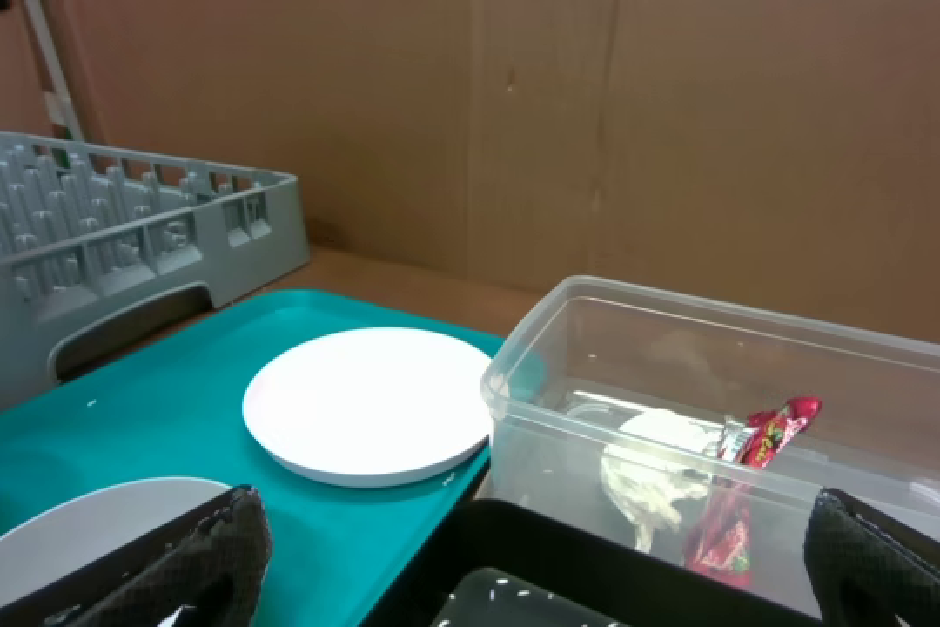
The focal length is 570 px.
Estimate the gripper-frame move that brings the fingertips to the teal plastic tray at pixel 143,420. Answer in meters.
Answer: 0.274 left, 0.160 down and 0.249 forward
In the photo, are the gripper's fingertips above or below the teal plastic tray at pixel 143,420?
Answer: Below
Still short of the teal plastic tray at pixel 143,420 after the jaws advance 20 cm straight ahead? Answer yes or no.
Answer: Yes
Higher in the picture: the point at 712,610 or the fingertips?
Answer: The fingertips
